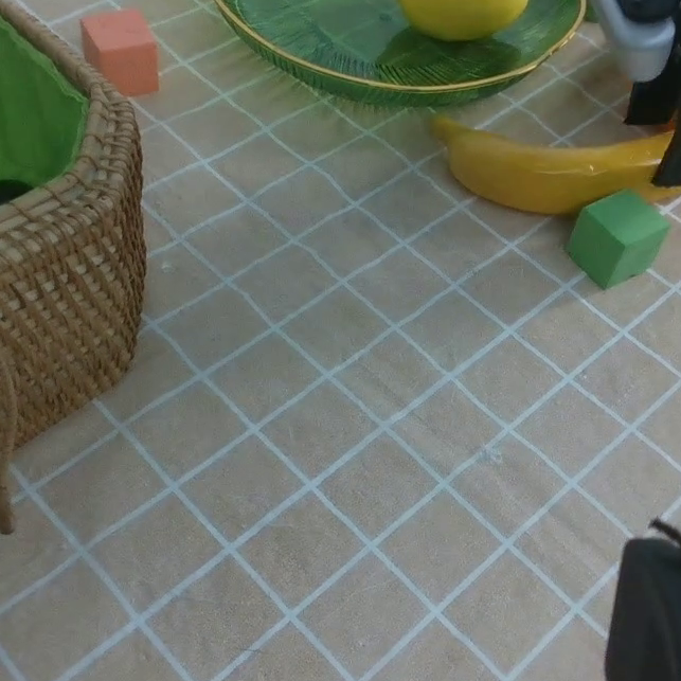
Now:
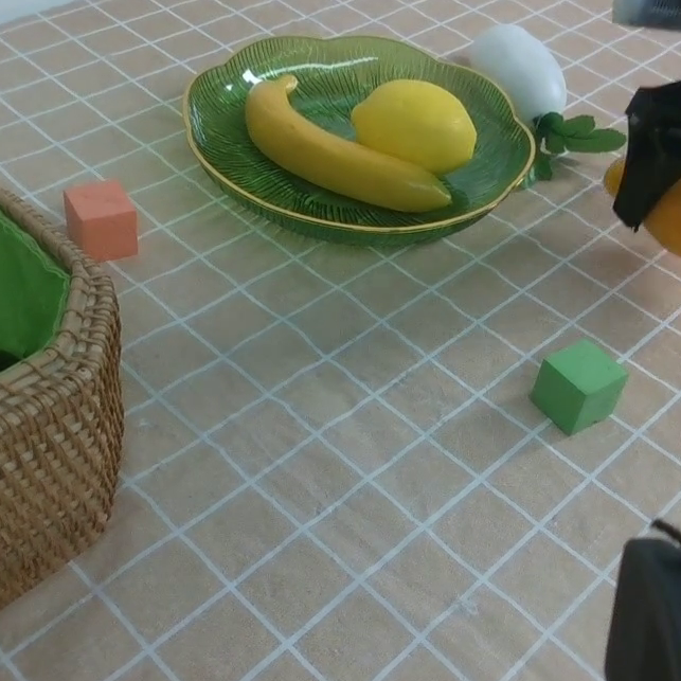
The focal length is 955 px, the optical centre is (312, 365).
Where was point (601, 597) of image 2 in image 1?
[627, 450]
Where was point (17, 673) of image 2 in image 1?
[43, 504]
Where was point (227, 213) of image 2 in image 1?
[252, 50]
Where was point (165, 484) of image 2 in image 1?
[188, 327]
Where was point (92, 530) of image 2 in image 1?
[116, 368]
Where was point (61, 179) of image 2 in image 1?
[78, 9]
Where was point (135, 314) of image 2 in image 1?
[157, 152]
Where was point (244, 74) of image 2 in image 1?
out of view
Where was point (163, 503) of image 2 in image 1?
[186, 346]
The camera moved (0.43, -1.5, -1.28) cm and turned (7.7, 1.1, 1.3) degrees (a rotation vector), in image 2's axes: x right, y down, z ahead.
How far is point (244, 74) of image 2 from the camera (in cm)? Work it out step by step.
In image 1: out of view, so can't triangulate
Depth by eye ≈ 77.1 cm
